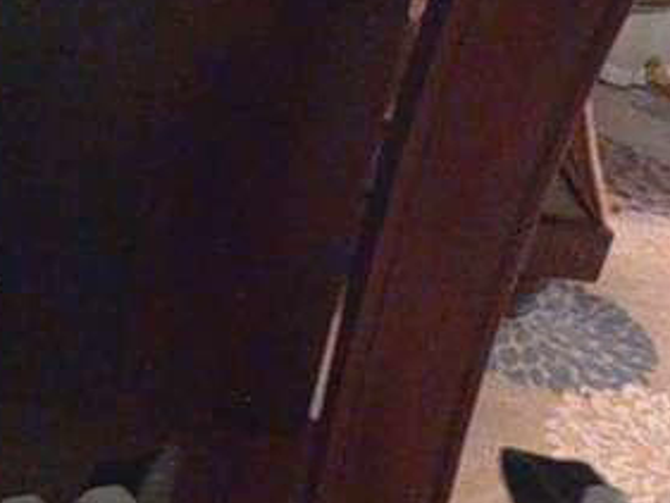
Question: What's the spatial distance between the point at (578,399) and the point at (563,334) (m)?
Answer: That's roughly 0.16 metres.

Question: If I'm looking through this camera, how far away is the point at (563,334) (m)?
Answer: About 1.34 metres from the camera.

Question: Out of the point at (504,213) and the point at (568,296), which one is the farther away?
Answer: The point at (568,296) is further.

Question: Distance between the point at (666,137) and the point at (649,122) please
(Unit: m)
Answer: I'd say 0.11 metres.

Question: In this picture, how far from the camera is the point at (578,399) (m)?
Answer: About 1.19 metres from the camera.

